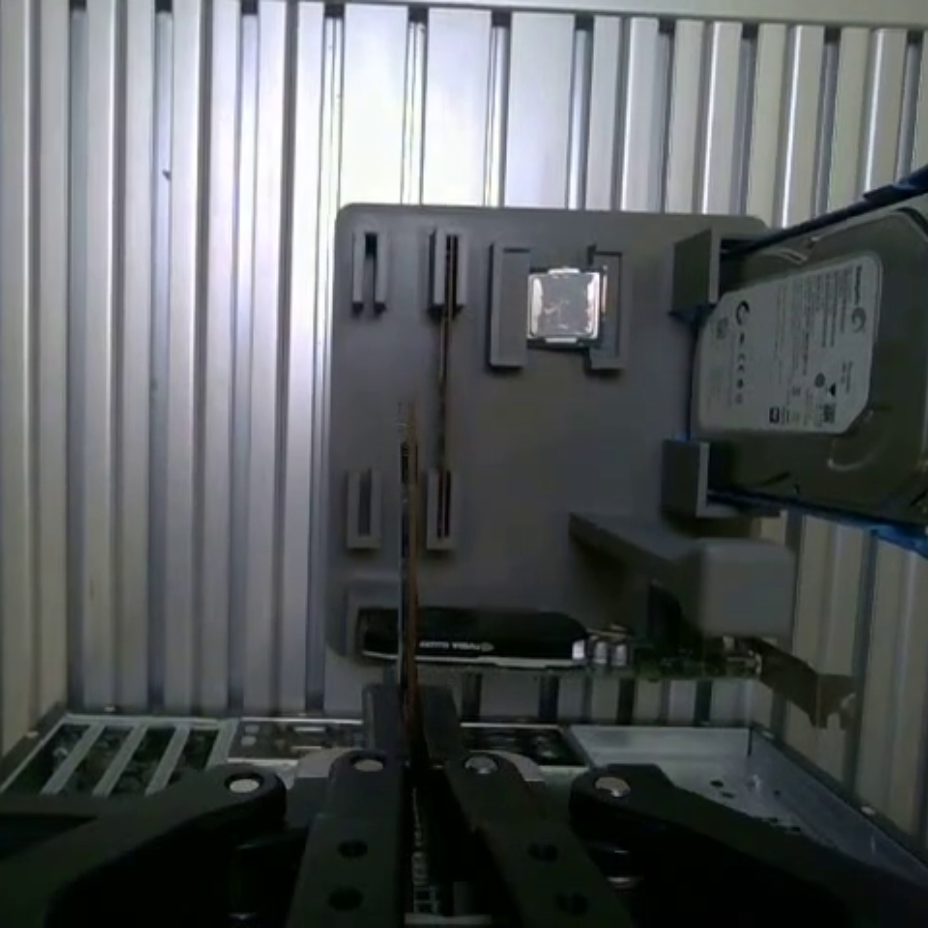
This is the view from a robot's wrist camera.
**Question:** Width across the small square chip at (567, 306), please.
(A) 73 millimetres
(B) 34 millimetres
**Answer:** B

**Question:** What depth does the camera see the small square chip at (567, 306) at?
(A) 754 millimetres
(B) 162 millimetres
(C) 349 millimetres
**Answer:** C

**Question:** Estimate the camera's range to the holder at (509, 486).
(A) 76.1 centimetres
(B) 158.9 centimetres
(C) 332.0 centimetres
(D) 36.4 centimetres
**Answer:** D

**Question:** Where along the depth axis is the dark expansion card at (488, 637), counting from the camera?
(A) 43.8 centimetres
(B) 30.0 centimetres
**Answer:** B

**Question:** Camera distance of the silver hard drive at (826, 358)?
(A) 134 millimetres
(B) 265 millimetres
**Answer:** B

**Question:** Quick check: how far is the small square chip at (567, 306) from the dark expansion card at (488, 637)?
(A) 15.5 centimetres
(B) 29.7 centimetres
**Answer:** A

